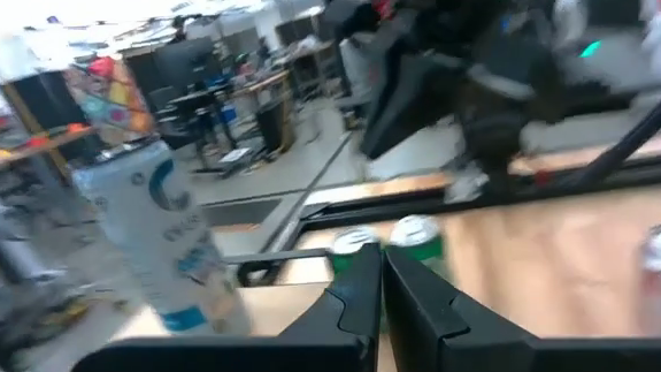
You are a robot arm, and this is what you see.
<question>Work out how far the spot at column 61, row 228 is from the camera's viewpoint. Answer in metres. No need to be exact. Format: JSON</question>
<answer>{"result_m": 3.8}</answer>
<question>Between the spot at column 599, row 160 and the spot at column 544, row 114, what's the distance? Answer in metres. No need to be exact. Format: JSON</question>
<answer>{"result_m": 0.5}</answer>
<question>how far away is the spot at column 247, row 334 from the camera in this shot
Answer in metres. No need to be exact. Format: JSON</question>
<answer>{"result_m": 0.3}</answer>
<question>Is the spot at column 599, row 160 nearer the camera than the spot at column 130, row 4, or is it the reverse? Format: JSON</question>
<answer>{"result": "spot at column 599, row 160"}</answer>
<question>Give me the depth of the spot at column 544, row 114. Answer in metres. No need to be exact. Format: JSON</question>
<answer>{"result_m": 0.2}</answer>
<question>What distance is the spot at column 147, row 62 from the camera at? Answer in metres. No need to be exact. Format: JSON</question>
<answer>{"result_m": 4.9}</answer>
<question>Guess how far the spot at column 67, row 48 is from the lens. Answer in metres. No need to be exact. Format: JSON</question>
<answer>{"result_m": 4.7}</answer>
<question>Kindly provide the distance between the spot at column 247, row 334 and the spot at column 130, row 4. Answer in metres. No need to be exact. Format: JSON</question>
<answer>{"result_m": 5.6}</answer>
